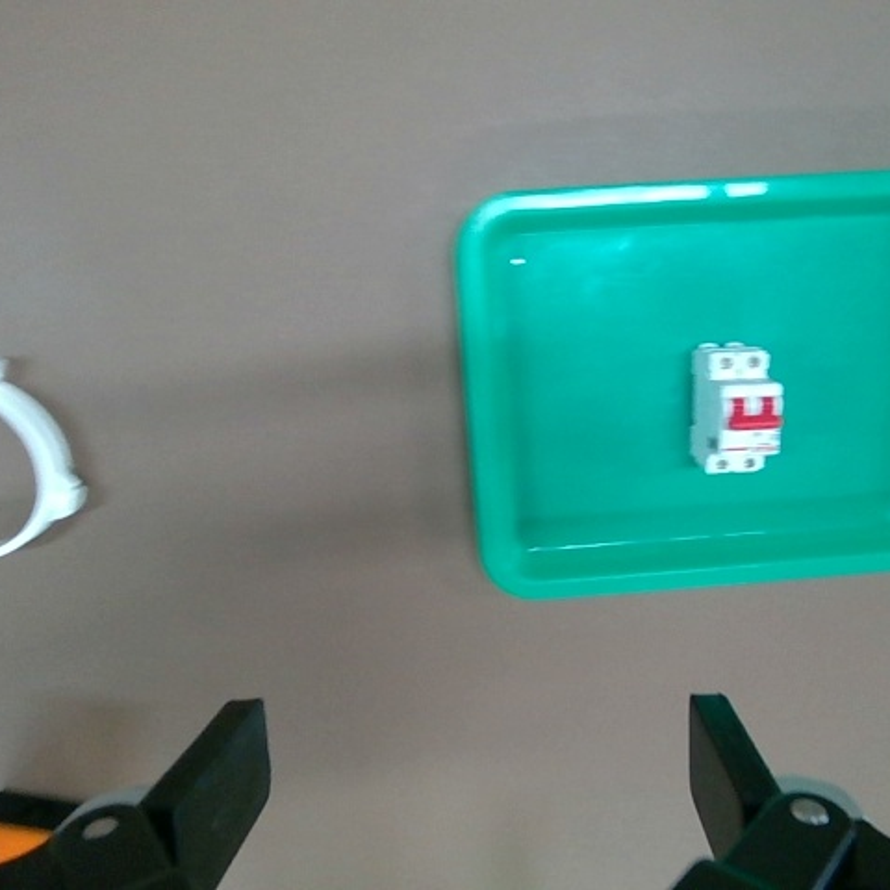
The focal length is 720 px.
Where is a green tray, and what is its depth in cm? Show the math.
Position in the image: (851, 273)
Opposite edges: (719, 180), (748, 581)
Size in pixels = sqrt((748 - 719)^2 + (581 - 180)^2) = 402 px
Actual size: about 26.3 cm
Depth = focal length * actual size / size in pixels = 720 * 26.3 / 402 = 47.1 cm
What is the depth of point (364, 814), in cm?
55.6
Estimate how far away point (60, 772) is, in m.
0.533
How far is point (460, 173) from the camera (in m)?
0.444
